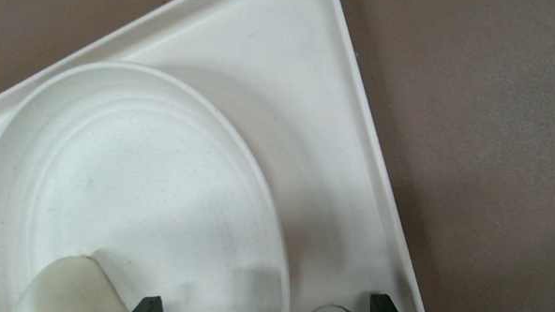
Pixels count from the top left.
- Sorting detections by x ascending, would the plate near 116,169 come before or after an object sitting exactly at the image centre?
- before
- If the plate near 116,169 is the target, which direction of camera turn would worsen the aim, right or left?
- right
